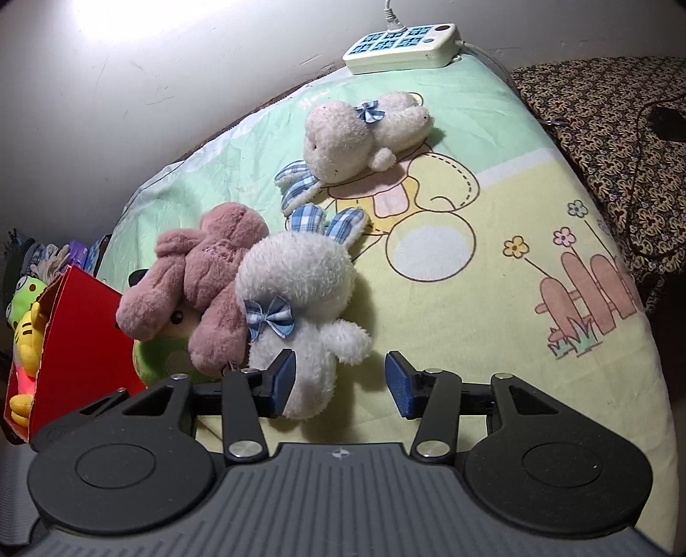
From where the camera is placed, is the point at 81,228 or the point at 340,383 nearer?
the point at 340,383

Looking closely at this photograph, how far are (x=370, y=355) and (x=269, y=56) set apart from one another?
52.3 centimetres

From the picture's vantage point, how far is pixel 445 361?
0.182 meters

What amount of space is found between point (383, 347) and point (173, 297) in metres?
0.152

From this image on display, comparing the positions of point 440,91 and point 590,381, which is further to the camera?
point 440,91

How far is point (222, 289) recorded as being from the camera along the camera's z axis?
0.229 meters

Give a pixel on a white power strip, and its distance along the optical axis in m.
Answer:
(403, 43), 0.343 m

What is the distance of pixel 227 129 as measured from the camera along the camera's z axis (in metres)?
0.539

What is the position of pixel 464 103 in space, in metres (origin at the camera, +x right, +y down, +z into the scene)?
(0.127, -0.182, 0.281)

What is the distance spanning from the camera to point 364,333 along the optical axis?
0.609 ft

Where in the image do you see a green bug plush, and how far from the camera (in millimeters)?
(154, 364), 205 millimeters

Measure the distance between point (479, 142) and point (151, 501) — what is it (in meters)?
0.308

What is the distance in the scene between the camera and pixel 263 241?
20.0 centimetres

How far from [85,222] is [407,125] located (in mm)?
949

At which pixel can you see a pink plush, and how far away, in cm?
(206,279), 22.2 cm

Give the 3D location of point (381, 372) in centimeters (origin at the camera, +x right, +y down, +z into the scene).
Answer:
(2.5, 6.0, 19.8)

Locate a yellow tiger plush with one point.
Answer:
(28, 343)

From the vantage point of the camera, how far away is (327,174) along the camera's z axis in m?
0.279

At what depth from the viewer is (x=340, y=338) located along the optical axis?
18.3 cm

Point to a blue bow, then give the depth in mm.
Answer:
(281, 318), 187 mm

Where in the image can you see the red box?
(82,339)

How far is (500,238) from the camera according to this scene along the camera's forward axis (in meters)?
0.202

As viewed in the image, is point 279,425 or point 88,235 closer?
point 279,425
